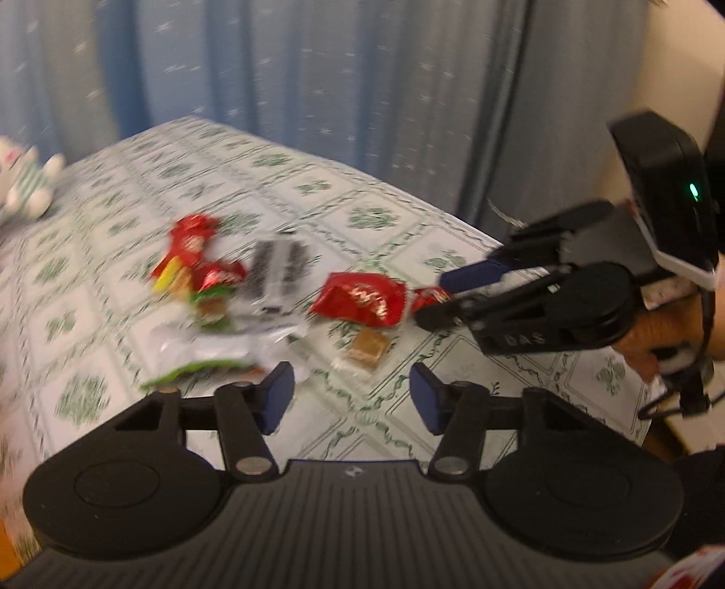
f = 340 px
How much greater is the camera distance to the surface at (482,227) than to the surface at (342,158) (cm)? 35.4 cm.
How much distance separates the camera from the wrapped caramel near (365,351) (cm)? That's 21.0 cm.
How far is the surface at (608,331) from me, looking through this camera (cm)? 11.7 cm or so.
what's the real distance the surface at (174,155) to the wrapped caramel near (365,351)
[cm] Looks like 43.1 cm.
distance from camera to the surface at (534,138) (cm)? 88.4 cm from the camera.
Please report the distance between the lens and the surface at (559,170). [cm] The camera is 89.3 cm from the surface at (559,170).
